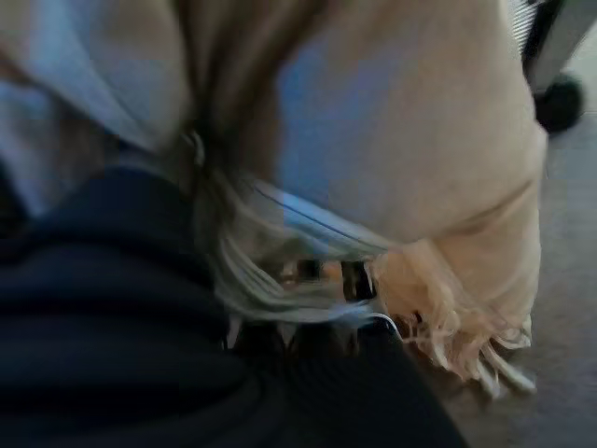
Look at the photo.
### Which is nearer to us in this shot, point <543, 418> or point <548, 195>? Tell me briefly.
Point <543, 418> is nearer the lens.

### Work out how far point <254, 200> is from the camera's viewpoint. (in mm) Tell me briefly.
The camera is 78 mm from point <254, 200>.

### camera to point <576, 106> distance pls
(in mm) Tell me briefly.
Close to 329 mm.

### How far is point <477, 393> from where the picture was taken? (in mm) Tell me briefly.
About 248 mm from the camera.

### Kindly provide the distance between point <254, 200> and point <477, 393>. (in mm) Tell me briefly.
Roughly 287 mm.

